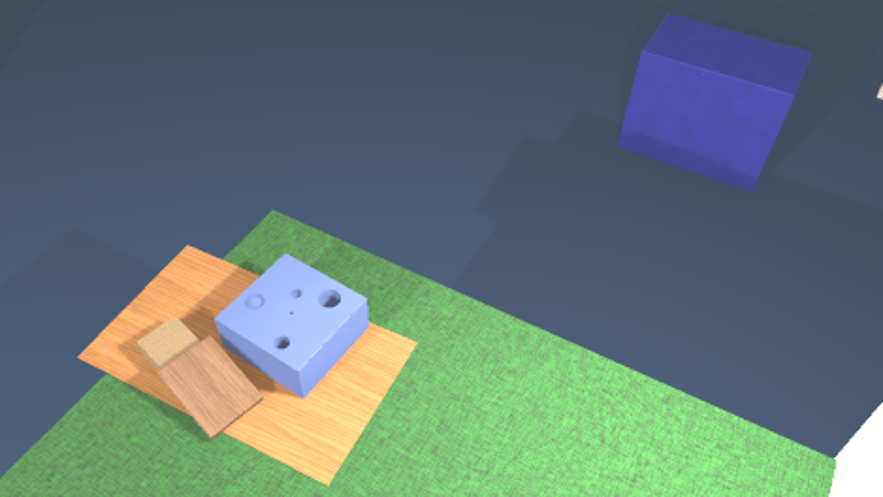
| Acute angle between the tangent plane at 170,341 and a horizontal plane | 0 degrees |
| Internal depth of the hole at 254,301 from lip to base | 4 millimeters |
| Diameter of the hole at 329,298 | 32 millimeters |
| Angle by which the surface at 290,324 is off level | 0 degrees |
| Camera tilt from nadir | 43 degrees |
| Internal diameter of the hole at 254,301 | 27 millimeters |
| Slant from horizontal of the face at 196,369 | 16 degrees |
